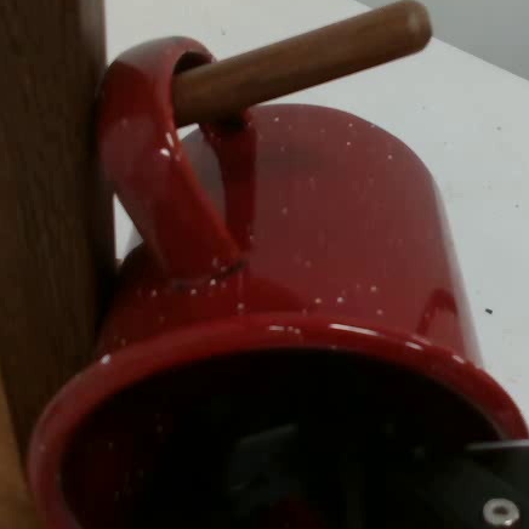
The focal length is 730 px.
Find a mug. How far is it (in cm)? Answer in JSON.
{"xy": [331, 239], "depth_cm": 14.3}
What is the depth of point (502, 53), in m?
0.862
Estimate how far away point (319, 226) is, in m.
0.146
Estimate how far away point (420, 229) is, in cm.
16.0
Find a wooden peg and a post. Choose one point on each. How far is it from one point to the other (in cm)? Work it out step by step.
Wooden peg: at (294, 57), depth ≈ 12.9 cm
Post: at (34, 166), depth ≈ 13.0 cm
Difference in the image plane ≈ 4.9 cm
Depth difference = 13.0 − 12.9 = 0.1 cm
Total distance = √(difference in the image plane² + depth difference²) = √(4.9² + 0.1²) = 4.9 cm
